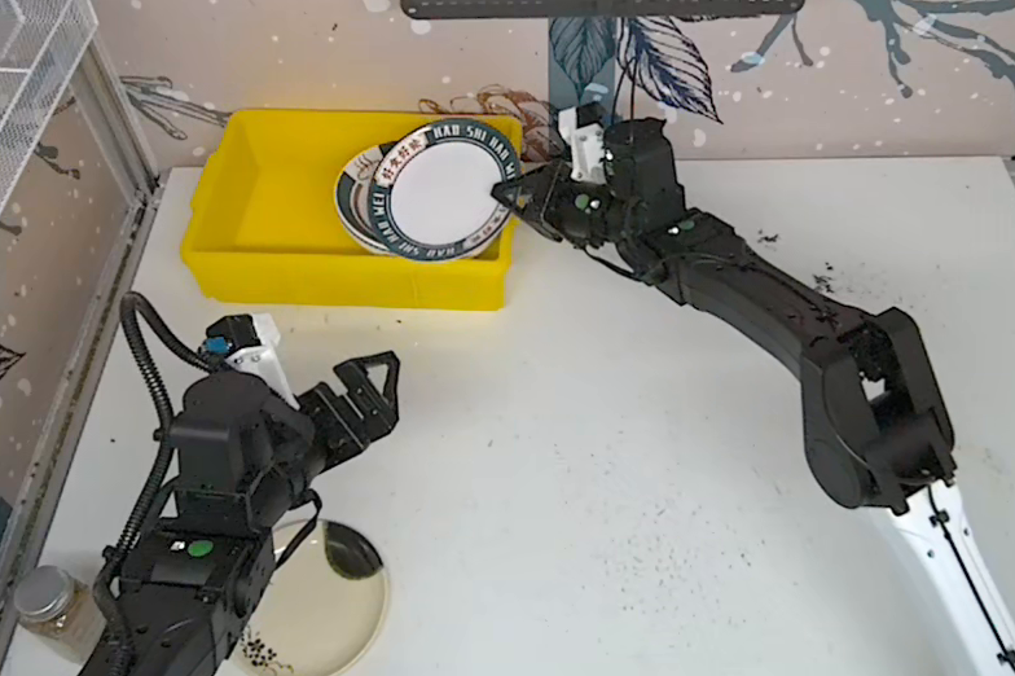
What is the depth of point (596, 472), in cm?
96.7
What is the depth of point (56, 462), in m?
1.036
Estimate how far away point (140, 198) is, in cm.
129.4
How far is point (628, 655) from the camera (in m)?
0.850
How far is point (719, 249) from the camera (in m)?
0.826
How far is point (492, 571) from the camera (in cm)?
89.7
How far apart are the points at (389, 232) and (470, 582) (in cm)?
38.6
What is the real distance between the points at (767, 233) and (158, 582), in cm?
82.5
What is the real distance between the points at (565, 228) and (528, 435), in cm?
22.5
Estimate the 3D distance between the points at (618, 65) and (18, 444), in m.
0.814
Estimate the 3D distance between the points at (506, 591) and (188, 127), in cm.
73.7
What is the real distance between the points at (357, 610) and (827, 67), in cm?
83.7
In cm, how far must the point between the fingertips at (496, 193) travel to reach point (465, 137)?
9.6
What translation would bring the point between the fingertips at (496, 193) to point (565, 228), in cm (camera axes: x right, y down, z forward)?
7.4, 4.0, -6.8
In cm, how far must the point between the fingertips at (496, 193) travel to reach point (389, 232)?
13.0
